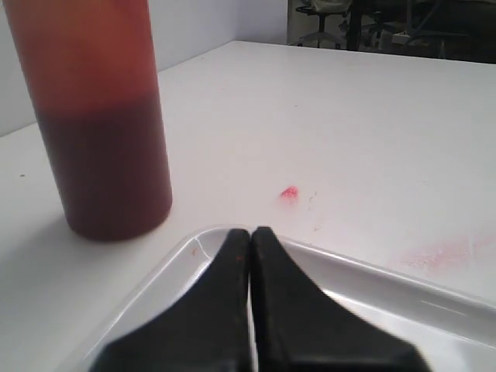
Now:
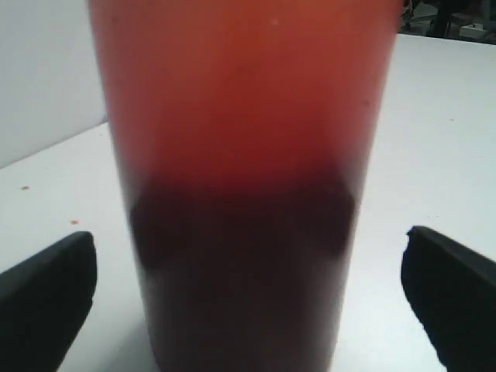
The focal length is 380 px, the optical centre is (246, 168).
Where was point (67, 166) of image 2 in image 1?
[15, 146]
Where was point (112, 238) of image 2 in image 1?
[46, 182]
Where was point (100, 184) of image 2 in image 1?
[38, 155]
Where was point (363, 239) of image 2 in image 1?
[207, 173]
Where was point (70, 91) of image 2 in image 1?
[15, 94]
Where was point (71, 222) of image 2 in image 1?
[18, 176]
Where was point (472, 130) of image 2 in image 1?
[306, 112]
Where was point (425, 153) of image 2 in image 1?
[268, 127]
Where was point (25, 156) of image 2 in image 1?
out of view
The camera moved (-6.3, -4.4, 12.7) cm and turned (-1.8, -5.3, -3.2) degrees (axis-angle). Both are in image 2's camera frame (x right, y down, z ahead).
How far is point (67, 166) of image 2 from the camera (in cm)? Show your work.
Match in image 1: (15, 146)
Lens distortion: small
Corrected for the turn = (15, 146) rotated by (1.8, 5.3, 3.2) degrees = (62, 124)
Shift in y = 124 - 166 = -42 px
Pixels from centre = 124 - 168 = -44 px
Depth = (focal length · move down - pixels from centre · move ahead) / shift = (380 · (-4.4) - (-44) · 12.7) / (-42) = (-1672 - (-558.8)) / (-42) = -1113.2 / (-42) = 26.5 cm
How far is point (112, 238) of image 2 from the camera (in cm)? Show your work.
Match in image 1: (46, 182)
Lens distortion: small
Corrected for the turn = (46, 182) rotated by (1.8, 5.3, 3.2) degrees = (89, 160)
Shift in y = 160 - 238 = -78 px
Pixels from centre = 160 - 168 = -8 px
Depth = (focal length · move down - pixels from centre · move ahead) / shift = (380 · (-4.4) - (-8) · 12.7) / (-78) = (-1672 - (-101.6)) / (-78) = -1570.4 / (-78) = 20.1 cm
